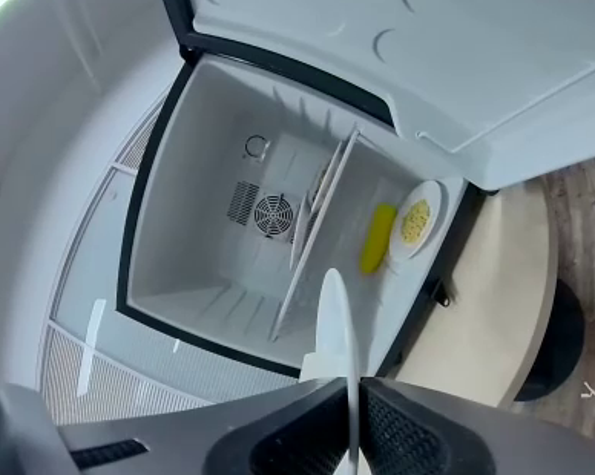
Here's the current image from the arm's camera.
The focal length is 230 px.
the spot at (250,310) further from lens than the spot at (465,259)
Yes
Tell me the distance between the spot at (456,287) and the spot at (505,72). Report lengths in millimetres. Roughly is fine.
distance from the spot at (456,287) to the spot at (505,72) is roughly 281 millimeters
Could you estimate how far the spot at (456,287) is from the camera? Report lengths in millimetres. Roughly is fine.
In camera coordinates, the spot at (456,287) has a depth of 285 millimeters.
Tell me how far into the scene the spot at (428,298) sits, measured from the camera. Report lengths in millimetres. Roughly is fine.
Relative to the camera, the spot at (428,298) sits at a depth of 309 millimeters.
